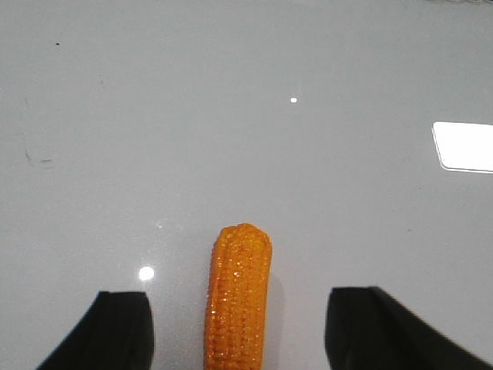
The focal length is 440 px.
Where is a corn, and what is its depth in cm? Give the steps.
Pixel: (234, 333)
Edges: (206, 319), (264, 324)
Apparent size = √((264 − 206)² + (324 − 319)²) = 58 px
True size ≈ 3.9 cm
Depth = focal length × true size ÷ apparent size = 440 × 3.9 ÷ 58 = 29.6 cm
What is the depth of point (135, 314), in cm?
9.9
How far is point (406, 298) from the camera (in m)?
0.34
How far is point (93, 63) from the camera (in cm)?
54.2
